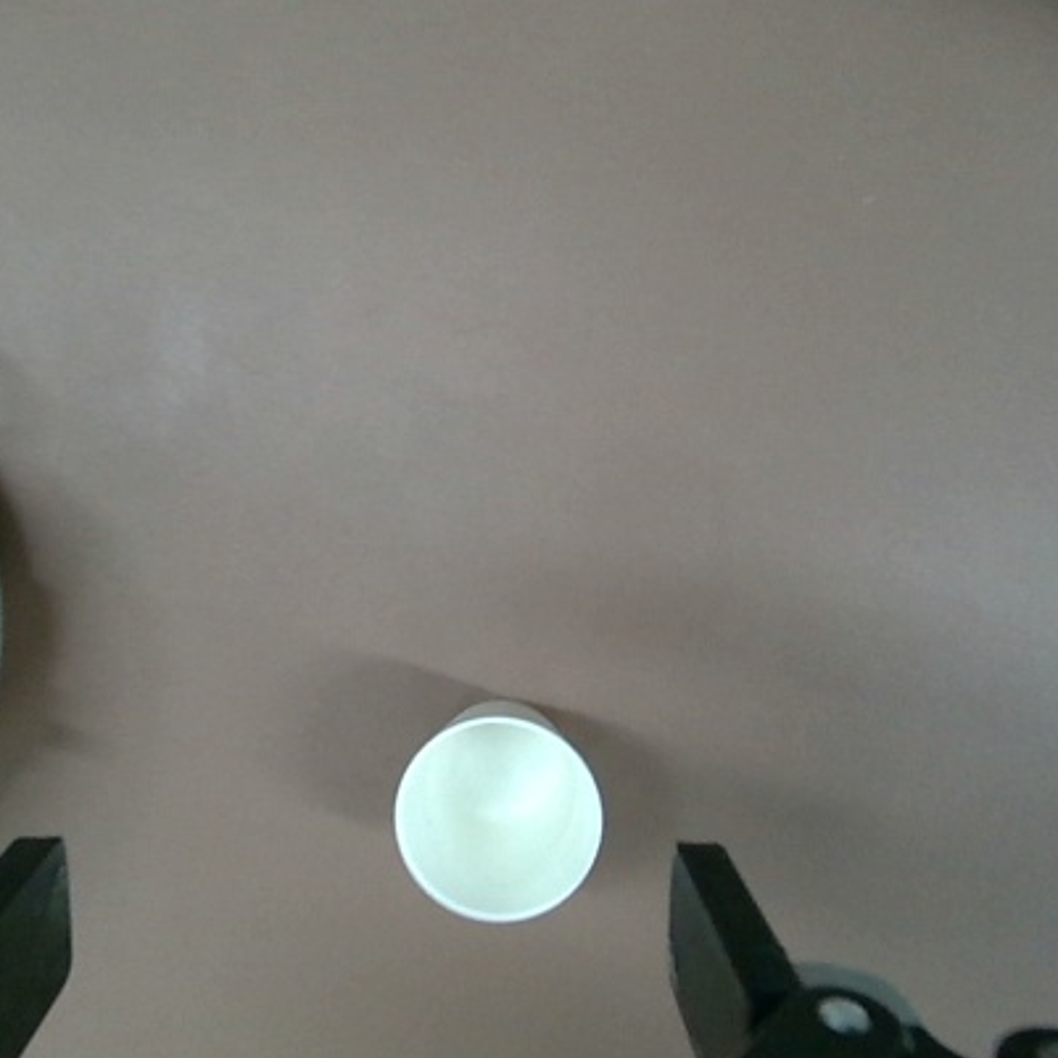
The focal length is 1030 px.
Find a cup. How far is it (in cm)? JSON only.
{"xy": [481, 813], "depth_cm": 39.8}
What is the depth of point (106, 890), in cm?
47.9
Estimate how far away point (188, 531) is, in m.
0.471
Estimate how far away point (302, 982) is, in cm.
47.2
